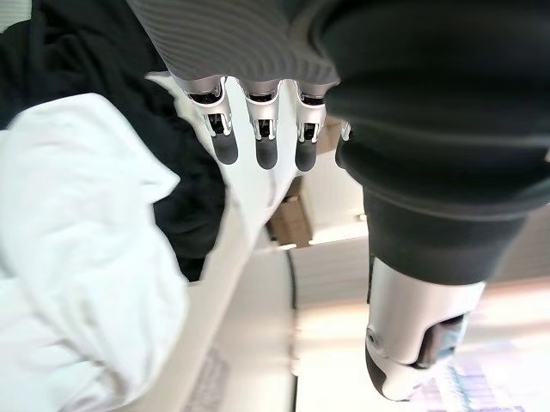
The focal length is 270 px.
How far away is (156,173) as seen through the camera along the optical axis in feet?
1.047

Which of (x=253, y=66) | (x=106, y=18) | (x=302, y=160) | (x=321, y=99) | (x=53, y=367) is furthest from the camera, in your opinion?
(x=106, y=18)

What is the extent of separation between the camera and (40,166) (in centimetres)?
22.1

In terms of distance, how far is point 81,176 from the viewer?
248 mm

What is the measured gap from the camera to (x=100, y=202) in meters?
0.263

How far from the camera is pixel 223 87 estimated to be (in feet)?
0.378

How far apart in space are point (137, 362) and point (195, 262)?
158 millimetres

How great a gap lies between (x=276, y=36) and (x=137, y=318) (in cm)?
31.2

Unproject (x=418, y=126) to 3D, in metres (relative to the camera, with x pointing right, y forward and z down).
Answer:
(0.024, 0.048, -0.018)

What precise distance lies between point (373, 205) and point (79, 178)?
0.918 feet

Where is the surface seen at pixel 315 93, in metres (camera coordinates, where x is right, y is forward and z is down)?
(0.015, 0.125, -0.061)

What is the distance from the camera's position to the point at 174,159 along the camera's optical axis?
0.363m

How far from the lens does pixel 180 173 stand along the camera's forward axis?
1.202 ft

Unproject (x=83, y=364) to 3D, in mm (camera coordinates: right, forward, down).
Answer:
(-187, 253, 131)

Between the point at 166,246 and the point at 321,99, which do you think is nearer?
the point at 321,99

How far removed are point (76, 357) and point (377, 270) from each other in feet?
0.976

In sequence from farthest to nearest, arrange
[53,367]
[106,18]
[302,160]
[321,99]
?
[106,18] → [53,367] → [302,160] → [321,99]

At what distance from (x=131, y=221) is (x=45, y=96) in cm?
13.1

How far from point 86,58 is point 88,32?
3.4 cm

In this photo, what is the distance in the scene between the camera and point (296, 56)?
0.067 metres

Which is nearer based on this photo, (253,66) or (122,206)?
(253,66)

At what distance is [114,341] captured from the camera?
0.268 m

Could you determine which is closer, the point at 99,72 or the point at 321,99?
the point at 321,99
